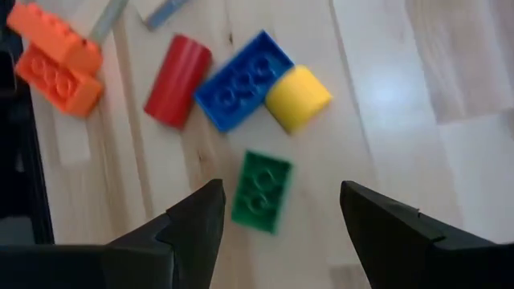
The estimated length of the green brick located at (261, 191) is 5 centimeters.
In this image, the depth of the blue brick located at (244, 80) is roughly 17 centimeters.
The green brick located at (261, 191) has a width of 3 centimeters.
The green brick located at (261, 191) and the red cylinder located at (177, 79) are 9 centimeters apart.
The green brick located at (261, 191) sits 17 centimeters from the camera.
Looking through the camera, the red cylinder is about 18 centimeters away.
